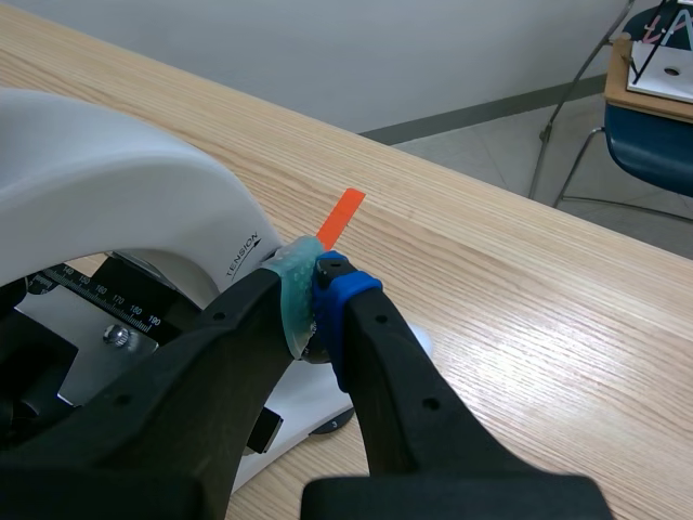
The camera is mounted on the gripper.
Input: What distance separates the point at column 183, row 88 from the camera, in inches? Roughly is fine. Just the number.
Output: 20
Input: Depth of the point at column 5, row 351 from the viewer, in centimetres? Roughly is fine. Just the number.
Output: 17
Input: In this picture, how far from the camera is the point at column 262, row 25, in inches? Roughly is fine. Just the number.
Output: 36
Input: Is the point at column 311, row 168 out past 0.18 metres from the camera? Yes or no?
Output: yes
